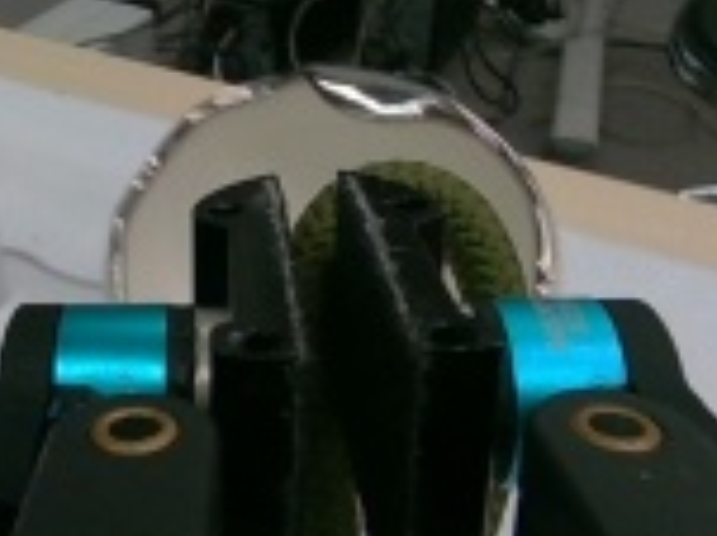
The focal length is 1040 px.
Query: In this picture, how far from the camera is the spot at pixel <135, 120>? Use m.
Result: 0.52
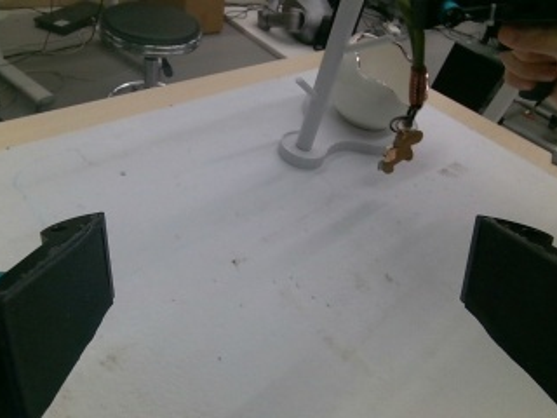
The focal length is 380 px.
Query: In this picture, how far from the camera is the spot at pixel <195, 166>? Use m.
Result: 0.42
